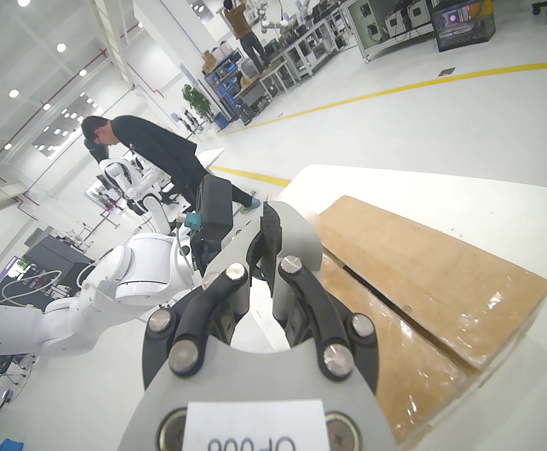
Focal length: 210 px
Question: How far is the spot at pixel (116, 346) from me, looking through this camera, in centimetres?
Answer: The camera is 219.6 centimetres from the spot at pixel (116, 346).

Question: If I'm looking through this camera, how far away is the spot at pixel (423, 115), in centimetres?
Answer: Estimated at 153.0 centimetres.

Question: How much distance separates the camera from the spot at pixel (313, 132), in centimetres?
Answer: Maybe 257.9 centimetres.

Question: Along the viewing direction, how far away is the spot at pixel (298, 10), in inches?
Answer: 168.0 inches, roughly.

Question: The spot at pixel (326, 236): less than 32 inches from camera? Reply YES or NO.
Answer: YES.

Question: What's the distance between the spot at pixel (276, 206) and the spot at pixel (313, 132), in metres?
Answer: Somewhere around 2.786 metres.

